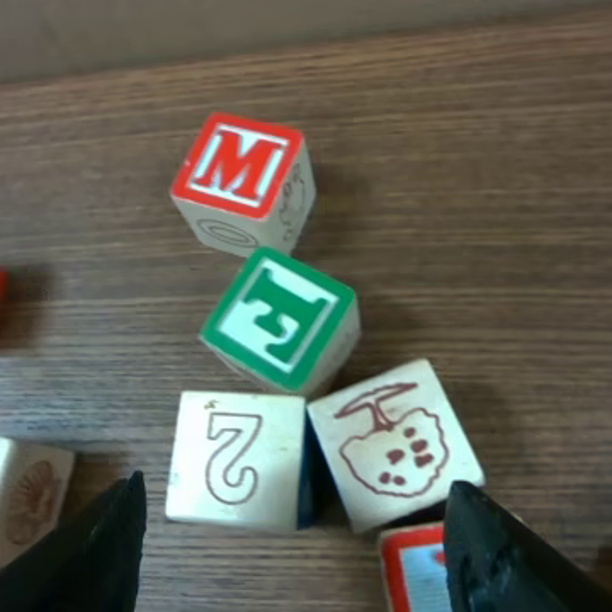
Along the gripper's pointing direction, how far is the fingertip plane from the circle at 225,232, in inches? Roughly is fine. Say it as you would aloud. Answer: three inches
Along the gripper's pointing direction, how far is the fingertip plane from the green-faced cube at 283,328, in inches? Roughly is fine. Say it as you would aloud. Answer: two inches
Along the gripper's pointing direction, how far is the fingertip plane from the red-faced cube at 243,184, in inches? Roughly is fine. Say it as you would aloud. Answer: three inches
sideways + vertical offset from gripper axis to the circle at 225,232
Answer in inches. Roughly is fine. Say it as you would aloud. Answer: left by one inch; up by one inch
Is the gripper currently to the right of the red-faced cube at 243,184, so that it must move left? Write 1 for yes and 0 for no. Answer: 1
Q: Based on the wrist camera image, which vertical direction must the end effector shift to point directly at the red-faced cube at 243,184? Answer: up
